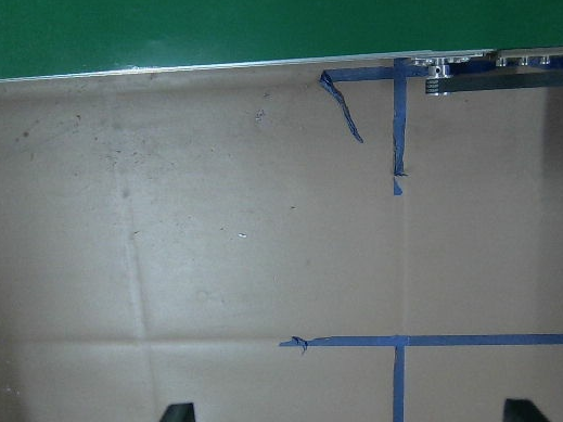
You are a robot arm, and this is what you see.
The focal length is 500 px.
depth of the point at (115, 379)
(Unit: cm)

Roughly 51.0 cm from the viewpoint.

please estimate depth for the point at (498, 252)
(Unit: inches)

Looks like 17.0 in.

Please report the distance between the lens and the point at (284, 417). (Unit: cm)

The camera is 49.4 cm from the point at (284, 417).

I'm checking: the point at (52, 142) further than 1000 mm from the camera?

No.

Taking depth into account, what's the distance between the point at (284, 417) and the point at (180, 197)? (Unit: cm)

About 23.8 cm, straight-line.

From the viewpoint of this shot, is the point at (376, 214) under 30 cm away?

No.

